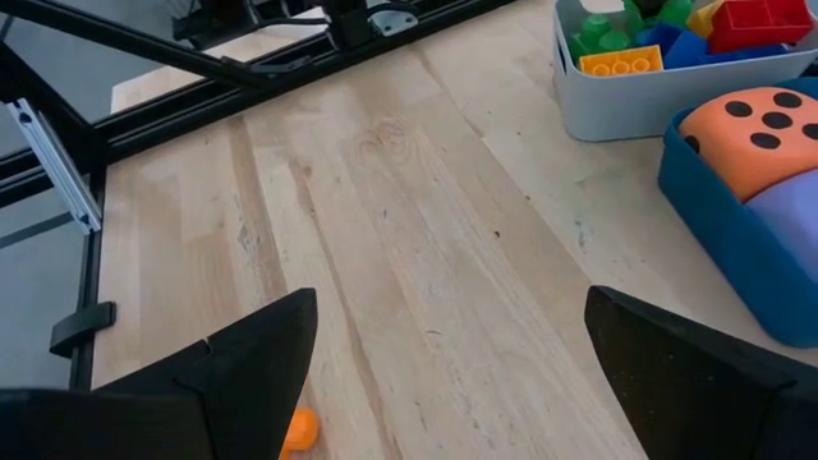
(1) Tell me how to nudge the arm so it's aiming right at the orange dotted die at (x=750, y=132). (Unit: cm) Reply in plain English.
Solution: Centering the claw on the orange dotted die at (x=750, y=132) means moving it 22.3 centimetres right and 2.2 centimetres up.
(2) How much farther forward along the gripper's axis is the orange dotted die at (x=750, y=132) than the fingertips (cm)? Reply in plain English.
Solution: The approach depth from the fingertips to the orange dotted die at (x=750, y=132) is about 19.1 centimetres.
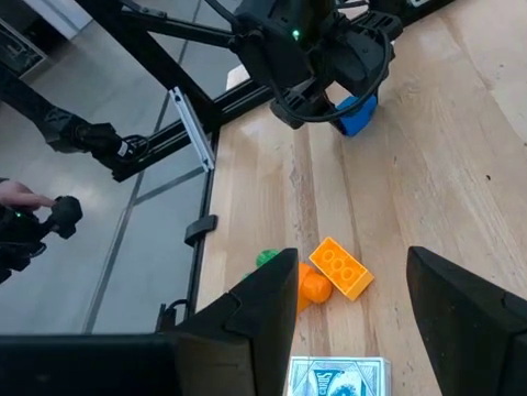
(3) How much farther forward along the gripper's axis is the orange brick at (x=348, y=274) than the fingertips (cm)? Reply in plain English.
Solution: The approach depth from the fingertips to the orange brick at (x=348, y=274) is about 20.8 centimetres.
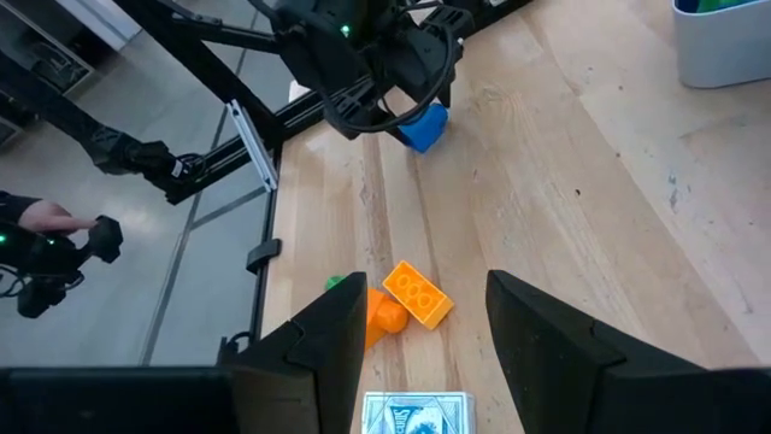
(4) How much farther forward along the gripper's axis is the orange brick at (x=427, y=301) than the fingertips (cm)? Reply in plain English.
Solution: The approach depth from the fingertips to the orange brick at (x=427, y=301) is about 20.5 centimetres.
